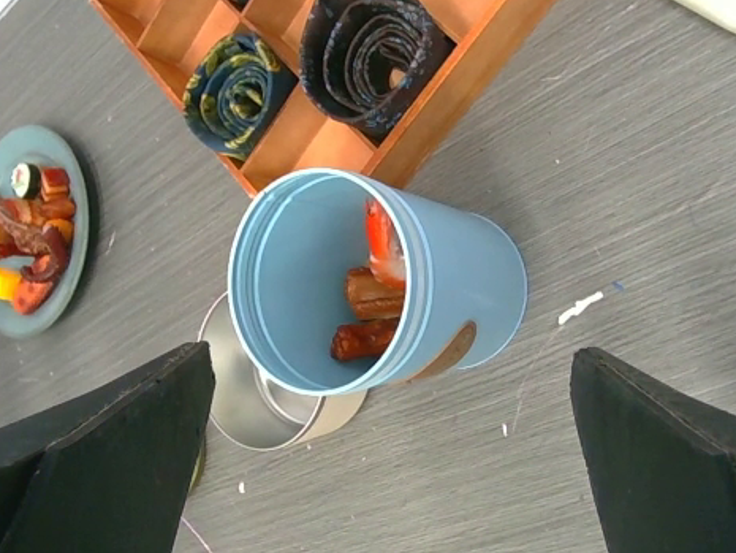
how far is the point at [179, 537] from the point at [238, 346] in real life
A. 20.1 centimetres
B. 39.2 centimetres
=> A
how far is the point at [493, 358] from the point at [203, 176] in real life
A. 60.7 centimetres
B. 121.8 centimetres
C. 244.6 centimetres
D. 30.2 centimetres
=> D
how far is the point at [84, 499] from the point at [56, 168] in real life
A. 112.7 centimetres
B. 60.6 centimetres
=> B
